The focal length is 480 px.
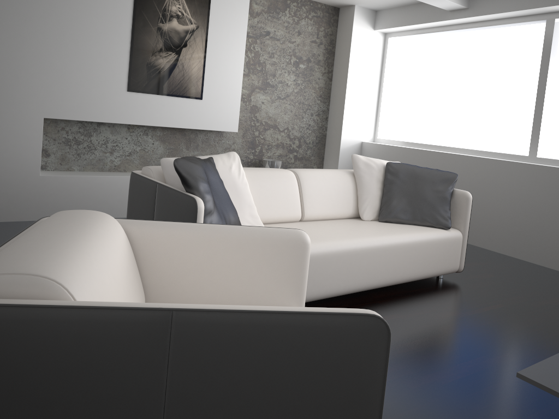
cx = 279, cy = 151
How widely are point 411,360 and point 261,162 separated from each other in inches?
141

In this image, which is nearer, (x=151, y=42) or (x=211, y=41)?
(x=151, y=42)

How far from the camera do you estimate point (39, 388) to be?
90cm

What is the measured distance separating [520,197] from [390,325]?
2.44 meters

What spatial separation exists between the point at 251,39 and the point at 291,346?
4673mm

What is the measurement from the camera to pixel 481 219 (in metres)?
4.68

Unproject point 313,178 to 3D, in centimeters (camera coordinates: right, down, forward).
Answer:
(24, 19, 341)

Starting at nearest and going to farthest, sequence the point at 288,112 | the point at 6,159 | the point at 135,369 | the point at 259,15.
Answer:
the point at 135,369, the point at 6,159, the point at 259,15, the point at 288,112

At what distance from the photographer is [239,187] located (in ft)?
9.53

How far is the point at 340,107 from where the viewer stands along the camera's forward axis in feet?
19.4

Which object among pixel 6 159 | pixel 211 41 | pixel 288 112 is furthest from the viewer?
pixel 288 112

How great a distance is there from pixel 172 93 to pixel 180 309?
385 cm

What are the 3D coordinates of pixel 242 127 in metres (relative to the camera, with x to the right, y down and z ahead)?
(-0.42, -0.27, 5.40)

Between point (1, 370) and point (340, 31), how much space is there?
5569 mm

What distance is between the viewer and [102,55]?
422cm

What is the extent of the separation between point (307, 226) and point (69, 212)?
1.87 meters

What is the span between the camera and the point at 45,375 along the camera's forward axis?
2.97 ft

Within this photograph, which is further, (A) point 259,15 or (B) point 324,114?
(B) point 324,114

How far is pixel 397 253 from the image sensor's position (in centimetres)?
303

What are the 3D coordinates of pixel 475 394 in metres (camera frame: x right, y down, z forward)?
(0.81, 1.00, 1.98)

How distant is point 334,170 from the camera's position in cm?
364

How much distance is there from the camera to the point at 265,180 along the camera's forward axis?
10.3 feet

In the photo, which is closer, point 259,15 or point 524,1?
point 524,1
